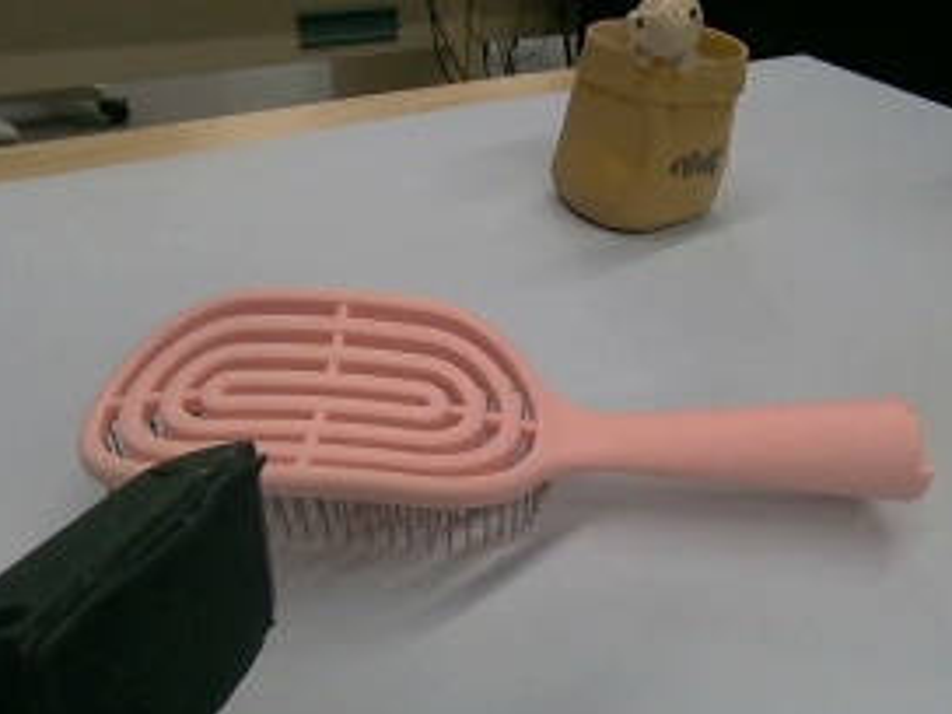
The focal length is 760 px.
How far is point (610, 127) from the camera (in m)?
0.332
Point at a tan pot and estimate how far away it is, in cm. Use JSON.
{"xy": [645, 127], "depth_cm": 32.7}
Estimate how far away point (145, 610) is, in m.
0.066
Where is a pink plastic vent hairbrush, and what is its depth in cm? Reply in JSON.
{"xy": [393, 411], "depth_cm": 19.2}
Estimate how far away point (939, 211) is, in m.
0.424
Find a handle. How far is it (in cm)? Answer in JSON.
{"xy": [817, 446], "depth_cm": 20.8}
